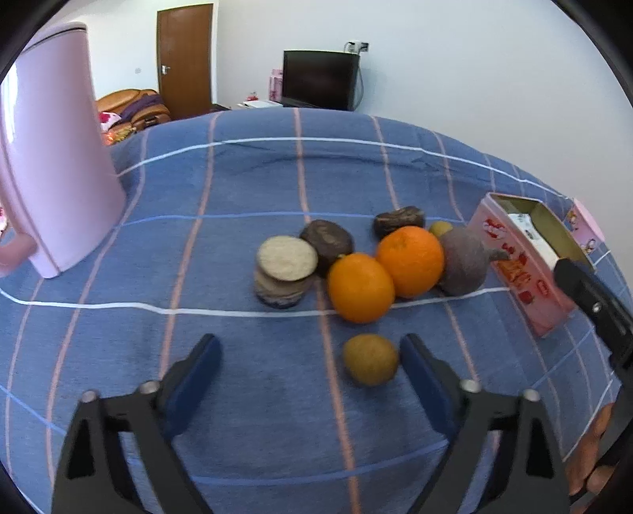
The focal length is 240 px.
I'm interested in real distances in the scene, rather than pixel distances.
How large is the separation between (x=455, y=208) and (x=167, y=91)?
4144 mm

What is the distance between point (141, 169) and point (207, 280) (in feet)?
0.606

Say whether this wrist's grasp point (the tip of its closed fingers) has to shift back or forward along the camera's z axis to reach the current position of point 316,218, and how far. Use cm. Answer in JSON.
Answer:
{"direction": "forward", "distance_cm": 6.6}

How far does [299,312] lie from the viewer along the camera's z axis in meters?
0.139

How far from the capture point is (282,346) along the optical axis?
4.89 inches

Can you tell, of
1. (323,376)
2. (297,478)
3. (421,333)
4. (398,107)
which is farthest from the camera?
(398,107)

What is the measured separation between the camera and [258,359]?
0.118 metres

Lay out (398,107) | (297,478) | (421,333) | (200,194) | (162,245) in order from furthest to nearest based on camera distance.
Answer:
(398,107) → (200,194) → (162,245) → (421,333) → (297,478)

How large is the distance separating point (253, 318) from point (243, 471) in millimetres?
84

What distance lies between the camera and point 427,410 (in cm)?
7.3

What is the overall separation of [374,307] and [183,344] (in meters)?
0.106

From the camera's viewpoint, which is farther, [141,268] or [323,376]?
[141,268]

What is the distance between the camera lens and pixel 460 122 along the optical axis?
84.8 cm

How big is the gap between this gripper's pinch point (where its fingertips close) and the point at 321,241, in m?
0.056

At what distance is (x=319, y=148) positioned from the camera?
0.720 ft

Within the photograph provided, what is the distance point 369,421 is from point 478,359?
0.087 metres

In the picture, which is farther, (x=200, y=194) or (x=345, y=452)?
(x=200, y=194)

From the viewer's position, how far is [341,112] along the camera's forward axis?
23.3 centimetres

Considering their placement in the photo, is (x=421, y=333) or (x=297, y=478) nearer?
(x=297, y=478)

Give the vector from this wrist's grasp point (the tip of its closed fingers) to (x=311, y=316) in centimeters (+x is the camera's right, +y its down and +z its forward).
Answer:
(0.1, -0.8, 0.8)

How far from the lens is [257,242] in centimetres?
17.2

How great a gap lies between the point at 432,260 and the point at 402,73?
4.668 feet

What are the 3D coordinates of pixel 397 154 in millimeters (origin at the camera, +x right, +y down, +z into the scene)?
(96, -126, 230)

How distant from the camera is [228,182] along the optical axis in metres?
0.209

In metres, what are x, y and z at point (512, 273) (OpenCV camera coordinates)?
(0.190, 0.003, 0.167)

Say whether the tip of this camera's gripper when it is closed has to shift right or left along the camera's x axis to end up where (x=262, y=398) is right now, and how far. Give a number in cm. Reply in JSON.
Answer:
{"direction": "left", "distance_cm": 2.3}

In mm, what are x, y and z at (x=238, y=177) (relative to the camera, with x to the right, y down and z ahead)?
(-68, -89, 212)
